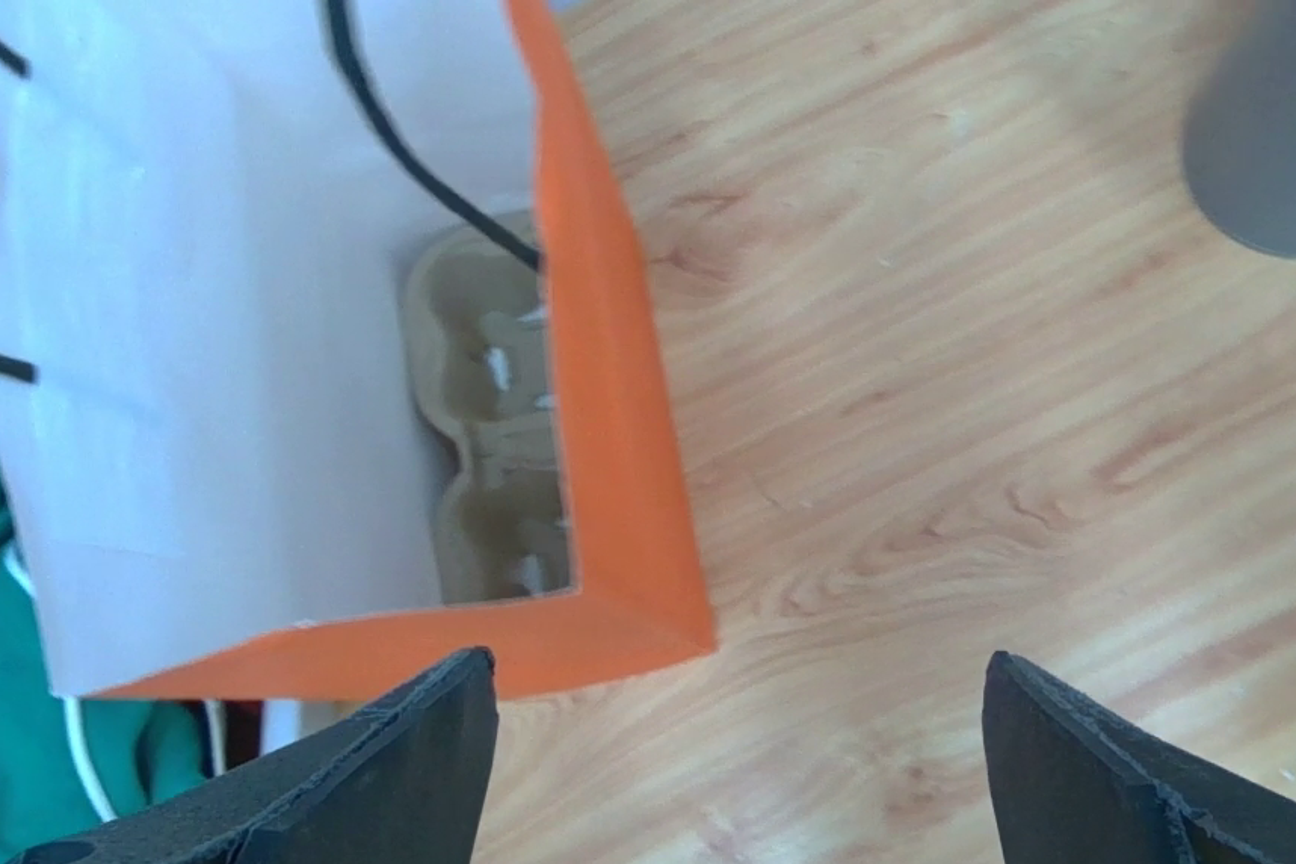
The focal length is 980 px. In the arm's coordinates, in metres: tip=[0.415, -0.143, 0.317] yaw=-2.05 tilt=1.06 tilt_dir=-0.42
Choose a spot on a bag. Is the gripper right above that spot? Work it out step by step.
Bag: pixel (209, 224)
Where the gripper would land: (810, 717)
Offset right in the picture ≈ -0.180 m
Offset up in the picture ≈ 0.144 m
Picture right, in the arm's axes = (cos(yaw), sin(yaw)) = (cos(-2.05), sin(-2.05)) = (-0.461, -0.887)
Picture up, in the arm's axes = (-sin(yaw), cos(yaw)) = (0.887, -0.461)
Move = offset right * picture right + offset up * picture up = -0.180 * (-0.461, -0.887) + 0.144 * (0.887, -0.461) = (0.211, 0.093) m
Target = tip + move = (0.415, -0.143) + (0.211, 0.093) = (0.626, -0.050) m
Length of the move = sqrt(0.211^2 + 0.093^2) = 0.231 m
Lined up (within 0.02 m)? 0.231 >= 0.02, so no
